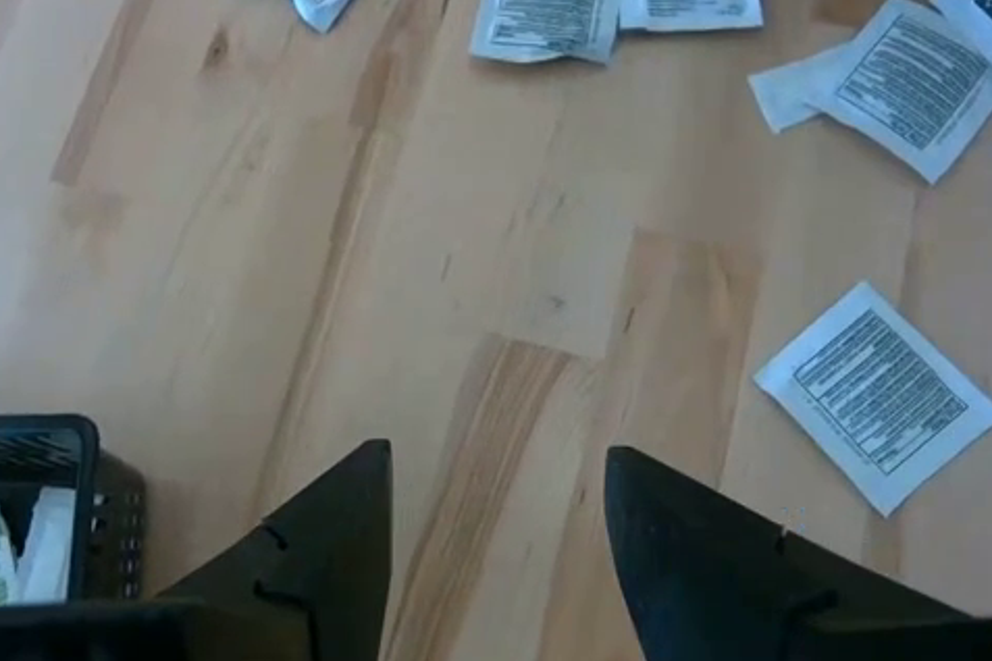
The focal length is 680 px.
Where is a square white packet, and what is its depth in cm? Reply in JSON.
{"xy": [547, 17], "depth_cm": 24.8}
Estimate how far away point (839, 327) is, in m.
0.21
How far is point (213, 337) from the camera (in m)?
0.24
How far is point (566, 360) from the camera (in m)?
0.22
